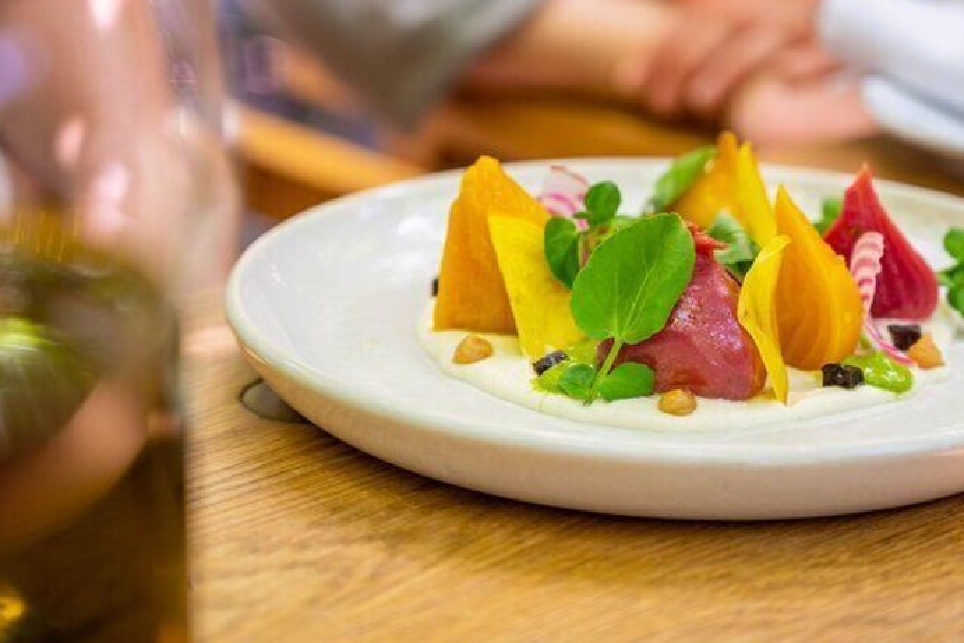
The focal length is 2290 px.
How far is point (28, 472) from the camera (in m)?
0.404
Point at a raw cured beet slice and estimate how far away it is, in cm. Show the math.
Position in the image: (702, 338)
Edges: (699, 395), (706, 236)
Size in pixels = √((706 - 699)² + (395 - 236)²) = 159 px
Actual size ≈ 4.1 cm
Depth = focal length · actual size / size in pixels = 2290 · 4.1 / 159 = 59.1 cm
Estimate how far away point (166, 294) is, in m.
0.425
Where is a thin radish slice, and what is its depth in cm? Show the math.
Position in the image: (868, 288)
Edges: (861, 235), (892, 359)
Size in pixels = √((892 - 861)² + (359 - 235)²) = 128 px
Actual size ≈ 3.5 cm
Depth = focal length · actual size / size in pixels = 2290 · 3.5 / 128 = 62.6 cm
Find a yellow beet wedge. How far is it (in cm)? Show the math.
Position in the image: (814, 294)
Edges: (784, 187), (827, 363)
Size in pixels = √((827 - 784)² + (363 - 187)²) = 181 px
Actual size ≈ 4.8 cm
Depth = focal length · actual size / size in pixels = 2290 · 4.8 / 181 = 60.7 cm
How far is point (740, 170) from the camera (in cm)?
65.4
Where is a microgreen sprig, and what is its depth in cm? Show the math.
Position in the image: (625, 304)
Edges: (582, 401), (667, 214)
Size in pixels = √((667 - 582)² + (401 - 214)²) = 205 px
Actual size ≈ 5.2 cm
Depth = focal length · actual size / size in pixels = 2290 · 5.2 / 205 = 58.1 cm
